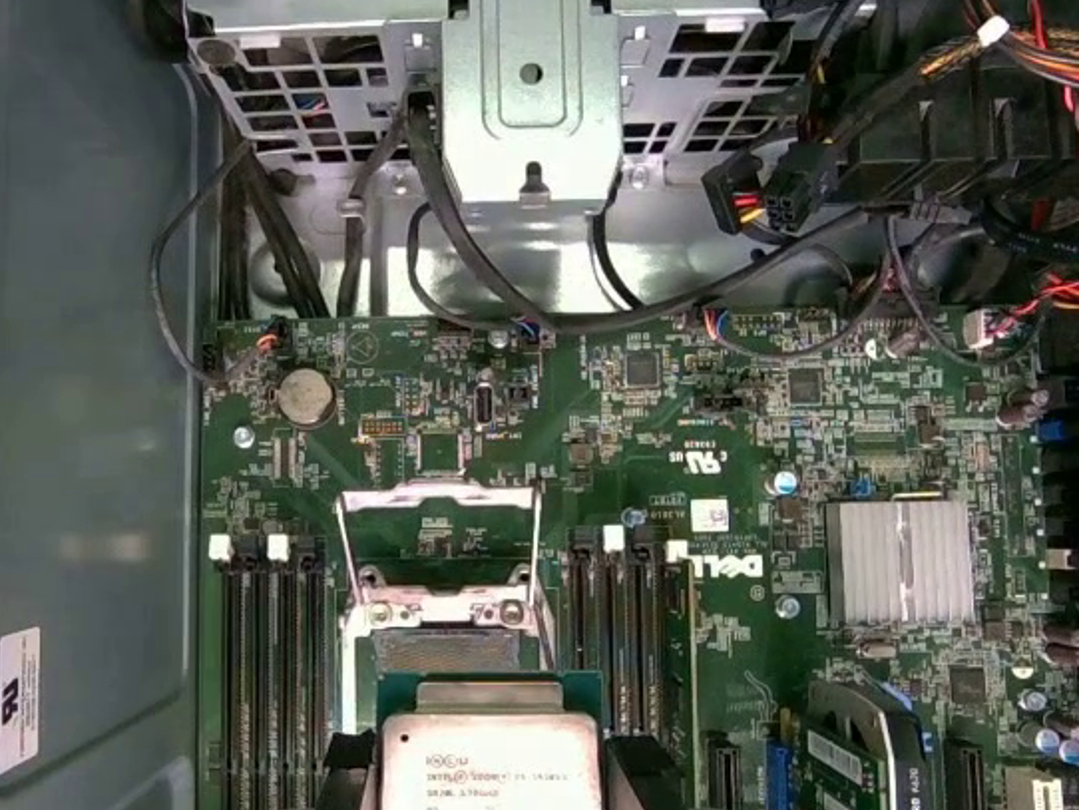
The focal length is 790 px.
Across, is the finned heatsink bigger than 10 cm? no
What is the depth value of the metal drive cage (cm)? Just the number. 21.4
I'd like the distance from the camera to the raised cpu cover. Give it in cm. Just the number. 28.5
